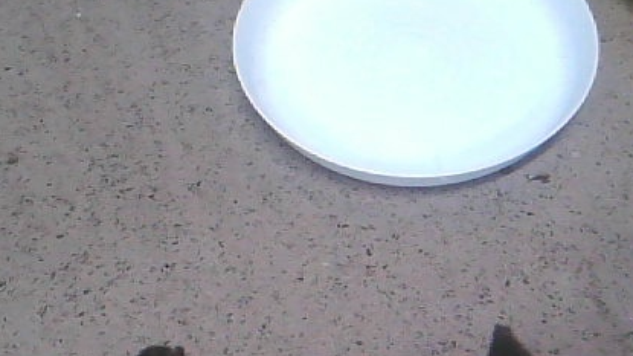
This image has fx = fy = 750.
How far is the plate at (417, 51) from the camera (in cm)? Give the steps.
True size ~ 18.1 cm
Edge pixels: (234, 52), (597, 52)
Size in pixels = 597 - 234 = 363 px
Distance = focal length * true size / size in pixels = 750 * 18.1 / 363 = 37.4 cm
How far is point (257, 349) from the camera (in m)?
0.31
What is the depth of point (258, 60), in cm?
38.5
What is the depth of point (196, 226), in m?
0.34
